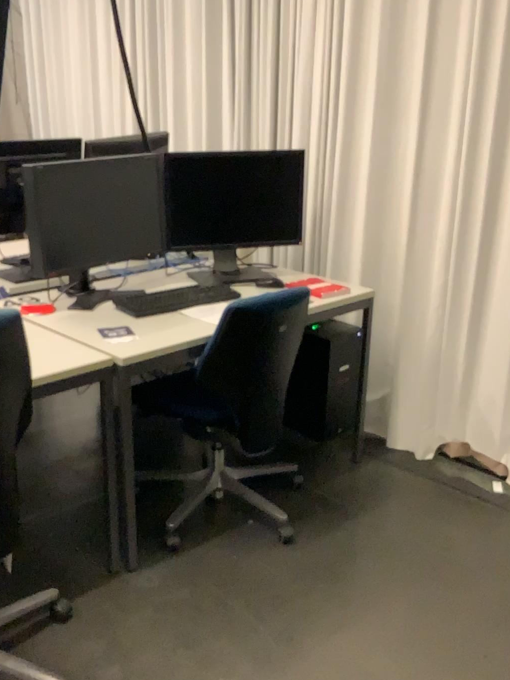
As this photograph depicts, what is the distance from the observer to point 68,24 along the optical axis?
15.3 ft

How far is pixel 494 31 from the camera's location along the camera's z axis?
2.79 metres

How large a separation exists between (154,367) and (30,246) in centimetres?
62

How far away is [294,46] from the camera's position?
3.35 metres

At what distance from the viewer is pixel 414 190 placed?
314cm

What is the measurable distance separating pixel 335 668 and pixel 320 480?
107 cm

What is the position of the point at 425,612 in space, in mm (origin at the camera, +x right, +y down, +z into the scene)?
(508, 807, 2392)

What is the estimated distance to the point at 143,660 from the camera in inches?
84.2

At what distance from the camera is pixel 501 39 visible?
2.78 metres

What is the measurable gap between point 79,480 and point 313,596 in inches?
44.7

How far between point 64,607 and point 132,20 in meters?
3.01

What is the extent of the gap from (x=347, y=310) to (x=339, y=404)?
0.40 metres

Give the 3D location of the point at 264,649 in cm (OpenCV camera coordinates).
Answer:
(3, 85, 220)

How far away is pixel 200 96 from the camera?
154 inches

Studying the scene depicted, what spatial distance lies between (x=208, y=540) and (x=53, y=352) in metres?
0.89

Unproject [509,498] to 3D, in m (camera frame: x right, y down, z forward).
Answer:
(0.96, 0.60, 3.08)

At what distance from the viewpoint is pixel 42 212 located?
2663 mm

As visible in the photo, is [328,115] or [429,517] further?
[328,115]

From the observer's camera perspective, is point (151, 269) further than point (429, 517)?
Yes

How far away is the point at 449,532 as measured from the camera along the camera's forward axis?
2834 mm
